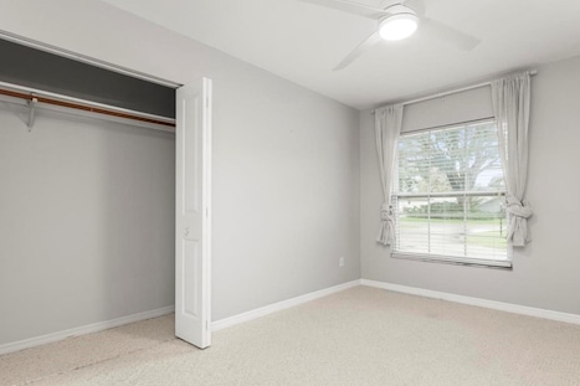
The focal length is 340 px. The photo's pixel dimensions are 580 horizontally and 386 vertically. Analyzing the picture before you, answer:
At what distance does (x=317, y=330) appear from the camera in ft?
9.97

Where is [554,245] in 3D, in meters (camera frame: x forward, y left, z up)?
(3.33, -2.69, -0.53)

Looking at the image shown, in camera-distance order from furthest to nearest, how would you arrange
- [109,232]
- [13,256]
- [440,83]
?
[440,83], [109,232], [13,256]

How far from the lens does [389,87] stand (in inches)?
164

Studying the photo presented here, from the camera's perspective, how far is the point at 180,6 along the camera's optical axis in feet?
8.67

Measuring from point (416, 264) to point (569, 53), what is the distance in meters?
2.71

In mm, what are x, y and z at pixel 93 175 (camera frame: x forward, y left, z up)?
(3205, 1809, 151)

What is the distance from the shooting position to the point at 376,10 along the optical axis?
202cm

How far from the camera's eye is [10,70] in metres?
2.93

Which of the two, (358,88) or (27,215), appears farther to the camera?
(358,88)

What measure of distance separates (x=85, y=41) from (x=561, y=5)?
3.42 meters

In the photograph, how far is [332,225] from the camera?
14.9ft

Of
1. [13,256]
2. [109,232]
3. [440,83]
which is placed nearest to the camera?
[13,256]

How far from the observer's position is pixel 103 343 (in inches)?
110

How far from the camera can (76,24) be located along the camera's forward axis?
243 centimetres

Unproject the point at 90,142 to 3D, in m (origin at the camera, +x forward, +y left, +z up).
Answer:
(3.20, 1.82, 0.46)

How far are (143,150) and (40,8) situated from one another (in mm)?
1486

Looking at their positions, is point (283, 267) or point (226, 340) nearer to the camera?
point (226, 340)

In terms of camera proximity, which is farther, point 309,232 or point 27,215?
point 309,232

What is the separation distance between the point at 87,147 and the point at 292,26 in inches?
83.1

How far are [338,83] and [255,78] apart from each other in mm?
1058

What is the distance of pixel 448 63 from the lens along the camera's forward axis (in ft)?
11.4

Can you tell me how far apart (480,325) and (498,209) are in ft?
4.50
